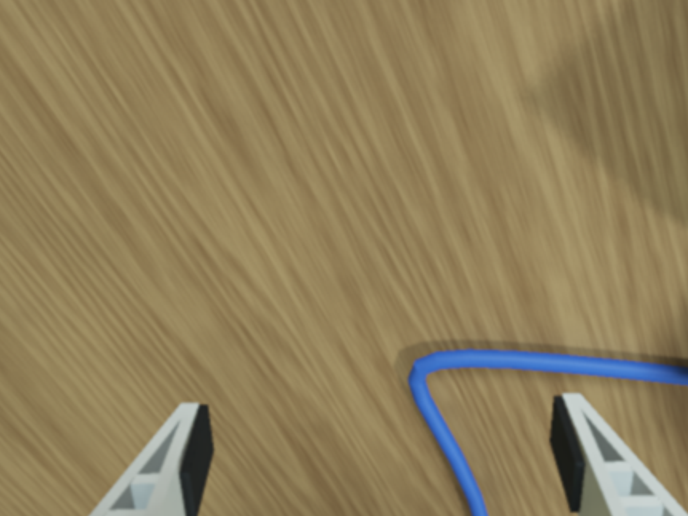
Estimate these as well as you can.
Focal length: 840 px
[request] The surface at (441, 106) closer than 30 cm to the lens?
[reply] yep
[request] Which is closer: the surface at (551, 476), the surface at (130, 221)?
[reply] surface at (130, 221)
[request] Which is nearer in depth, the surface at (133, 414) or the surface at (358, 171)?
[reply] surface at (358, 171)
